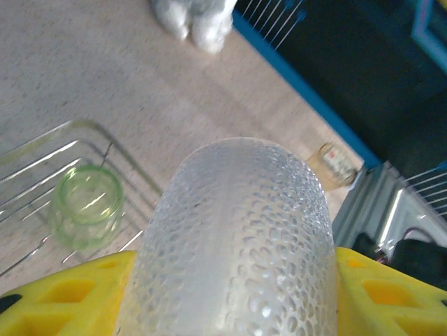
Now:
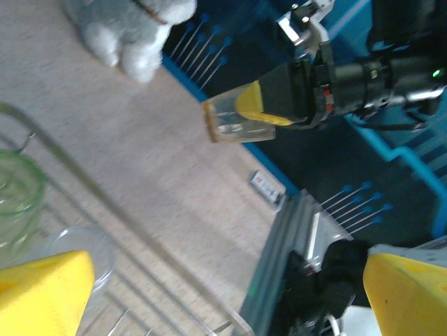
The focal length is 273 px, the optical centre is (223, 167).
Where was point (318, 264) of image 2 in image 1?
[391, 249]
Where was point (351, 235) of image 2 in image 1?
[442, 216]
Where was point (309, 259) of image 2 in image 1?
[381, 242]
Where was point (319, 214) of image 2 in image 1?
[403, 190]
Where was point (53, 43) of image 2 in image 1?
[129, 24]
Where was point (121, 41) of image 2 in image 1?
[189, 13]
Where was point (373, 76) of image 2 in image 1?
moved
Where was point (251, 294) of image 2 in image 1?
hidden
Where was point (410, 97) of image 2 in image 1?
moved
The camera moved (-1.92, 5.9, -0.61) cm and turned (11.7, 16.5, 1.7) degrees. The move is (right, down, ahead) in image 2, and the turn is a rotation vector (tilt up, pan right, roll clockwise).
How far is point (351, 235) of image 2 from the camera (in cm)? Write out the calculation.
Same point in image 1: (442, 216)
Lens distortion: small
With the camera's turn undone = (442, 216) rotated by (-11.7, -16.5, -1.7) degrees = (344, 259)
Parallax in y = 259 - 235 = 24 px
Pixels from centre = 259 - 167 = 92 px
Depth = (focal length · move down - pixels from centre · move ahead) / parallax = (273 · 5.9 - 92 · (-0.61)) / 24 = (1610.7 - (-56.12)) / 24 = 1666.82 / 24 = 69.5 cm
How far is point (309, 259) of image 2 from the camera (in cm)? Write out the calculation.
Same point in image 1: (381, 242)
Lens distortion: small
With the camera's turn undone = (381, 242) rotated by (-11.7, -16.5, -1.7) degrees = (299, 290)
Parallax in y = 290 - 259 = 31 px
Pixels from centre = 290 - 167 = 123 px
Depth = (focal length · move down - pixels from centre · move ahead) / parallax = (273 · 5.9 - 123 · (-0.61)) / 31 = (1610.7 - (-75.03)) / 31 = 1685.73 / 31 = 54.4 cm
